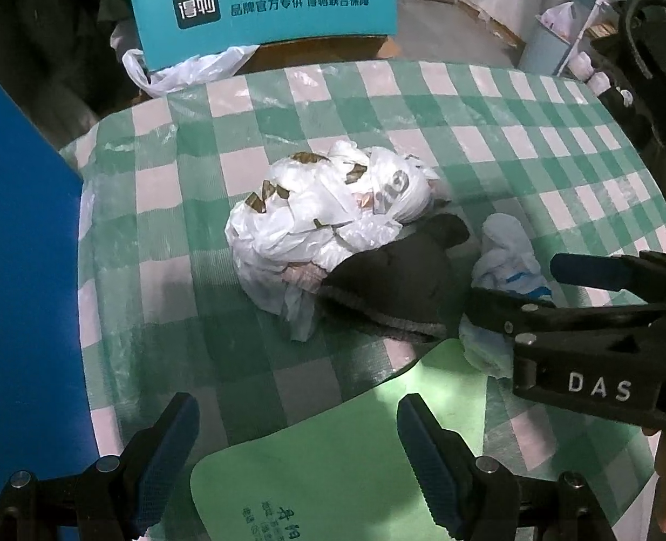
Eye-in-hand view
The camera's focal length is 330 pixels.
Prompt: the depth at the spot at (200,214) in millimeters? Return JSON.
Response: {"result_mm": 174}

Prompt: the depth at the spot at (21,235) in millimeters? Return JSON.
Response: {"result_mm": 101}

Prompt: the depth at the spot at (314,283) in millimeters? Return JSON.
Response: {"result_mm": 157}

